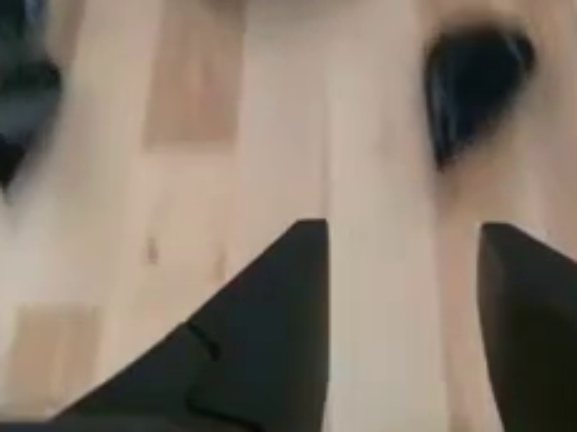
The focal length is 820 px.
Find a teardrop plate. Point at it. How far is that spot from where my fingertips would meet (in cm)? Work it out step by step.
Where the fingertips would meet: at (410, 256), depth ≈ 10.9 cm
Teardrop plate: at (477, 79), depth ≈ 36.5 cm
Forward = object depth − fingertip depth = 36.5 − 10.9 = 25.6 cm
Right of the fingertips ≈ 5.5 cm
Down from the fingertips ≈ -3.5 cm
Straight-line distance = √(forward² + right² + down²) = √(25.6² + 5.5² + (-3.5)²) = 26.4 cm
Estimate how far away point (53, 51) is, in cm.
42.7
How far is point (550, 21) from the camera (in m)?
0.392
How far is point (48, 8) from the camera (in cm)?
44.6
